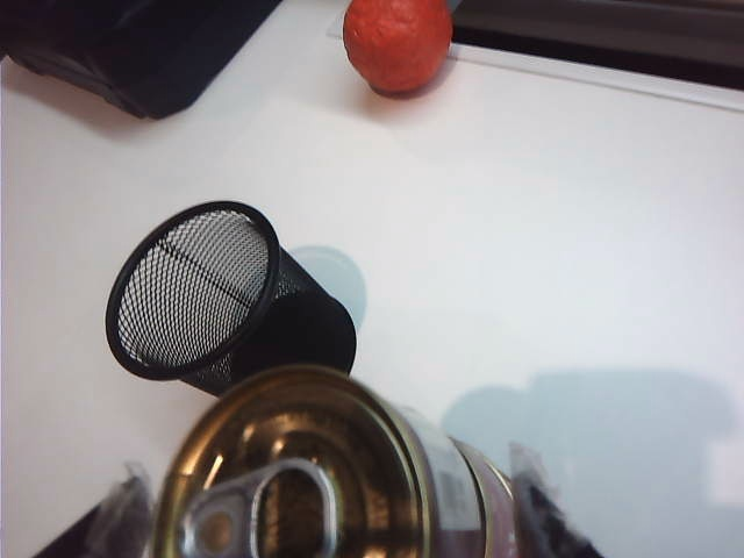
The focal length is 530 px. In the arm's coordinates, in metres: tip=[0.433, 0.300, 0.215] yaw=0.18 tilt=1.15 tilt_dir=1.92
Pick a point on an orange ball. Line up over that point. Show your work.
Orange ball: at (396, 40)
Where the gripper would land: (329, 483)
Error right in the picture ≈ -0.023 m (as if seen from straight overhead; perspective puts the point's pixel right of the landing spot)
Error up in the picture ≈ 0.292 m
Picture right, in the arm's axes = (cos(yaw), sin(yaw)) = (cos(0.18), sin(0.18)) = (0.984, 0.179)
Picture up, in the arm's axes = (-sin(yaw), cos(yaw)) = (-0.179, 0.984)
Move = error right × picture right + error up × picture up = -0.023 × (0.984, 0.179) + 0.292 × (-0.179, 0.984) = (-0.075, 0.283) m
Goal = tip + move = (0.433, 0.300) + (-0.075, 0.283) = (0.358, 0.583) m
Length of the move = √((-0.075)² + 0.283²) = 0.293 m
Lined up before the move (within 0.02 m)? 0.293 ≥ 0.02, so no
